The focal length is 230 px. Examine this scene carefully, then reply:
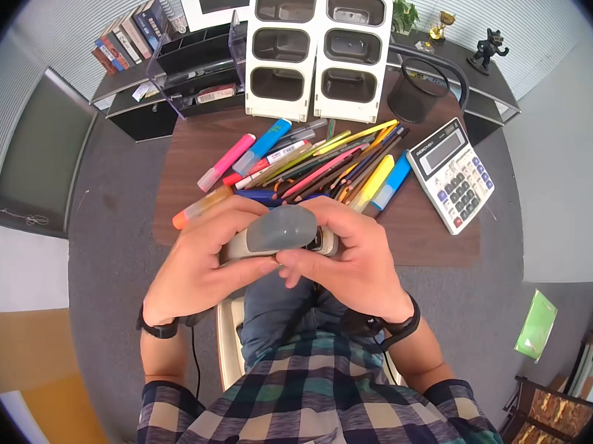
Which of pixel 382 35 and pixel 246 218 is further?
pixel 382 35

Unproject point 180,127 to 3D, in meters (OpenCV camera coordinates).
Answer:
(-0.224, -0.181, 0.369)

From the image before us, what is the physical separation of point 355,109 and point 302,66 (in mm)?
109

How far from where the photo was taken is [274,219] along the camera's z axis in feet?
0.560

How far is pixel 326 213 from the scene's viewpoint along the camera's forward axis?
0.183m

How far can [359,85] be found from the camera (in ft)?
1.205

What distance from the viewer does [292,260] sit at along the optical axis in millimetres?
185

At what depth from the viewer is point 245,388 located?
26.6cm

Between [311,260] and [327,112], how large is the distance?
0.261 meters

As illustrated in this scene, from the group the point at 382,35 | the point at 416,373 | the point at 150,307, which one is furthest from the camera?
the point at 416,373

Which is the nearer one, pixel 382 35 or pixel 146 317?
pixel 146 317

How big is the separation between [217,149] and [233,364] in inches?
22.97

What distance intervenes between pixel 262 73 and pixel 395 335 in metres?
0.476

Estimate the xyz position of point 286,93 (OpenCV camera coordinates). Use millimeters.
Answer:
(-21, -246, 386)

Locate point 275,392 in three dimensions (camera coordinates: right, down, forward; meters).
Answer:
(-0.030, 0.238, 0.251)

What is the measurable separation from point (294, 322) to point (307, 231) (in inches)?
14.47

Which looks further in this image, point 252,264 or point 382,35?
point 382,35

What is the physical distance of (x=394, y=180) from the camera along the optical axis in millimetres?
325

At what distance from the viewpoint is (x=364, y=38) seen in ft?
1.003

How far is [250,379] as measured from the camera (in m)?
0.293

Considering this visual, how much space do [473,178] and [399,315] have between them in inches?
11.81

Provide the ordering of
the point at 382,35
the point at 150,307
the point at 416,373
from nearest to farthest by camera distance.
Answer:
1. the point at 150,307
2. the point at 382,35
3. the point at 416,373

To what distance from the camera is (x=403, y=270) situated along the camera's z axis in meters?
1.045
